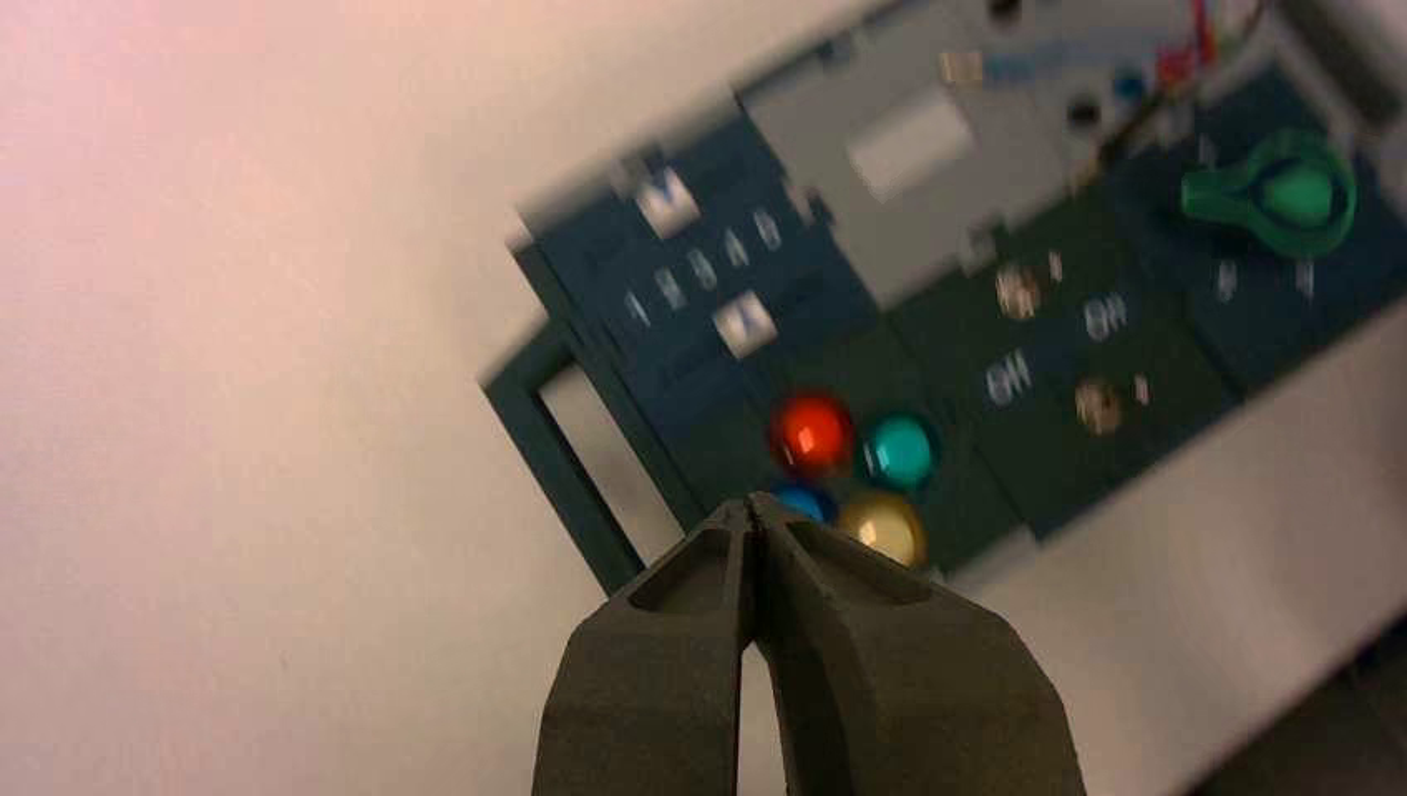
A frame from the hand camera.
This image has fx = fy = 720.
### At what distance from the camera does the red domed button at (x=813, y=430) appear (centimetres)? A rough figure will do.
The red domed button at (x=813, y=430) sits about 26 cm away.

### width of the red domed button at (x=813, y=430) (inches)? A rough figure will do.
Something like 1 in.

